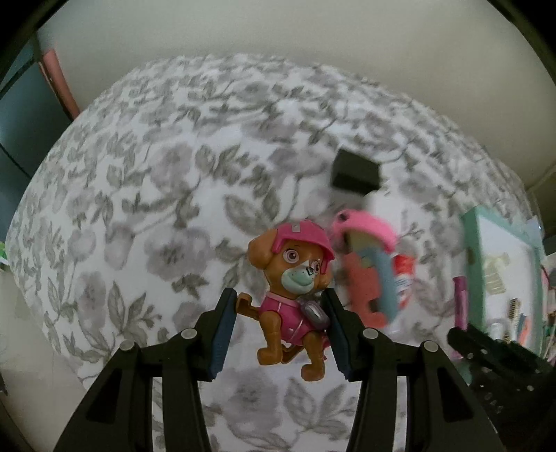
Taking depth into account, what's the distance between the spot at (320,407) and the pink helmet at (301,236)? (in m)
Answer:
0.158 m
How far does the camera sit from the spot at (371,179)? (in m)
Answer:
0.202 m
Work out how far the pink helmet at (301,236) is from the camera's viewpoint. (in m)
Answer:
0.105 m
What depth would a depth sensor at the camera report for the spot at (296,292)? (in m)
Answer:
0.100 m
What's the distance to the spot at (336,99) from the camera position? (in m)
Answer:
0.293 m
